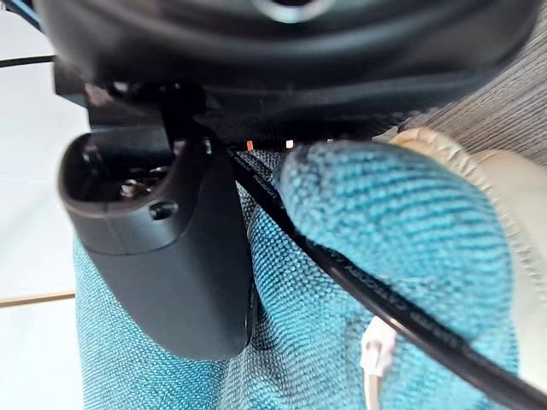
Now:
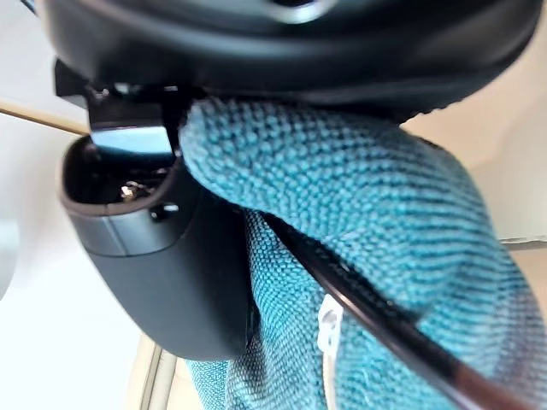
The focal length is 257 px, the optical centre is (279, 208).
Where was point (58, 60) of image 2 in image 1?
on the gripper
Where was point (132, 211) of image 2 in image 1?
moved
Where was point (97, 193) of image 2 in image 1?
on the gripper
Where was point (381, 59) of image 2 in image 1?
on the gripper
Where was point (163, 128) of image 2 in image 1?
moved
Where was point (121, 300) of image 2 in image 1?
on the gripper
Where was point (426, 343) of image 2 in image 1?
on the gripper
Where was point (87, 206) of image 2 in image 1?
on the gripper
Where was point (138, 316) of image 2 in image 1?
on the gripper
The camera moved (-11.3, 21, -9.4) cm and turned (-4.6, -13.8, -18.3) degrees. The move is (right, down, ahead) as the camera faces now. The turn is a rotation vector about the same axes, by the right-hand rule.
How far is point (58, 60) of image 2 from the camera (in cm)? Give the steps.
In image 1: it moves with the camera, so can't triangulate
Depth: about 5.3 cm
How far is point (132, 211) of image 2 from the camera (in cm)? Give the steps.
In image 1: it moved, so can't triangulate
Depth: about 5.1 cm
